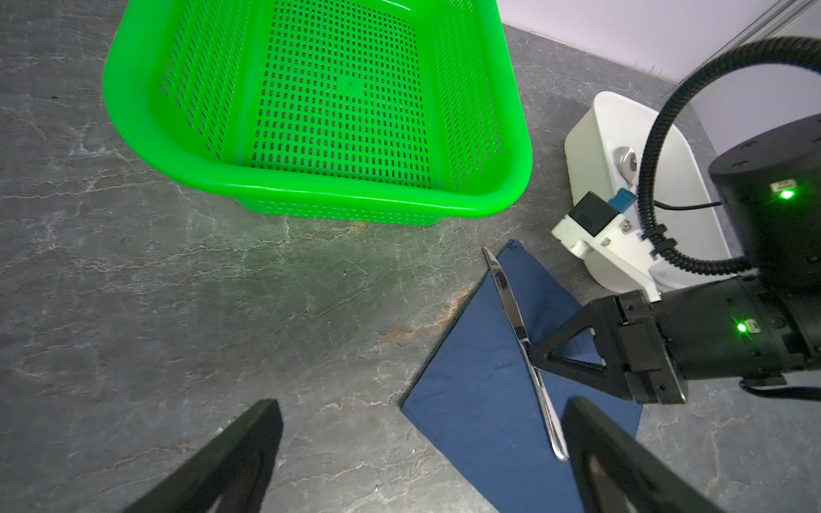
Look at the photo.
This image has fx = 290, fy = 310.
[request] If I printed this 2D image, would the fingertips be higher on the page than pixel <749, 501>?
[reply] yes
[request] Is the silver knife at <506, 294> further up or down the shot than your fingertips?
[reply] up
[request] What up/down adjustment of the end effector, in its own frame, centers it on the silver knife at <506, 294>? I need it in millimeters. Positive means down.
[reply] 78
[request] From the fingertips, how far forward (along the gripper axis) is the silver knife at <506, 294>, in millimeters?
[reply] 179
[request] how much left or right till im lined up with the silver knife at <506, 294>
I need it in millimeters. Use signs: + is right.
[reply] 94
